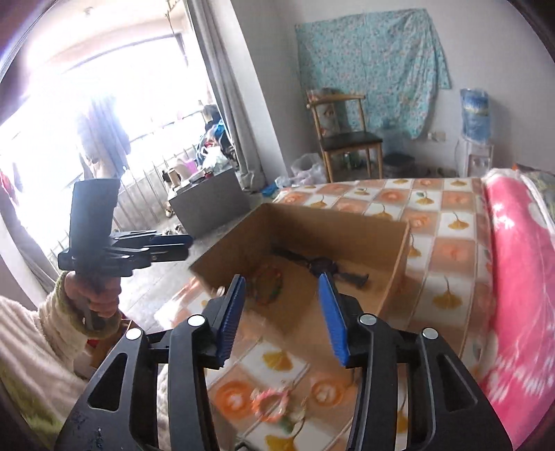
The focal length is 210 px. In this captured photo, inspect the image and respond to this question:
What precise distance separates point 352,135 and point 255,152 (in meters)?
0.891

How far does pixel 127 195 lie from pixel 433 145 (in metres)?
3.162

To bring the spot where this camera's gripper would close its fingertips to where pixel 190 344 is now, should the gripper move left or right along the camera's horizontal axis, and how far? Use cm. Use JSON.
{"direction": "left", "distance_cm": 3.3}

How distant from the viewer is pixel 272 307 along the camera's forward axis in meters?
0.351

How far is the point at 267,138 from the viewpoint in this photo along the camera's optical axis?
169.0 centimetres

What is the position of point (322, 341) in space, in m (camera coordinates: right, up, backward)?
(0.056, -0.164, -0.274)

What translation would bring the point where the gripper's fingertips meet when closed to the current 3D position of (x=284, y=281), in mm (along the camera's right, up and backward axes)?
(2, -65, -264)

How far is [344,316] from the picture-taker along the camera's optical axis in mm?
80

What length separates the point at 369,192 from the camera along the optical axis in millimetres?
579

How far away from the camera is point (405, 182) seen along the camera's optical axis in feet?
1.838

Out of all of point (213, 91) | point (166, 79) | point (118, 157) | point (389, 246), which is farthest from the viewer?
point (166, 79)

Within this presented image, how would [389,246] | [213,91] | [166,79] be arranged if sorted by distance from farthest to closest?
[166,79] > [213,91] > [389,246]

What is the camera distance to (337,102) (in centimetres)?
162.0

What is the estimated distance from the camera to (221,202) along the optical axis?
1.560 metres

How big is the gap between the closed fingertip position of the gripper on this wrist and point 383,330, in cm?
7.2

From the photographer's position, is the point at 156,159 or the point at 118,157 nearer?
the point at 118,157

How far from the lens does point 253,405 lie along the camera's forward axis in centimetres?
21.1

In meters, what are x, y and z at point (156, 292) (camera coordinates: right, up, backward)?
(-0.844, -0.432, -1.193)

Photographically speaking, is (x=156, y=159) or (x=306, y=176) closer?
(x=306, y=176)

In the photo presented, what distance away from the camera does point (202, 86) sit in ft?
7.031

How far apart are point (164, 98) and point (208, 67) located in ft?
3.283

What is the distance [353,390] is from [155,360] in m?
0.249

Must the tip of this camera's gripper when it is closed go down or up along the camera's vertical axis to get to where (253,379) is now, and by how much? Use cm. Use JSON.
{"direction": "down", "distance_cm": 18.1}

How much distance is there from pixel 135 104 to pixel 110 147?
93.7cm

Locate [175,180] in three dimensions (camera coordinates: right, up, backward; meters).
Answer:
(-0.959, 0.420, -1.691)

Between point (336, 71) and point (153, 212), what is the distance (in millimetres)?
2521
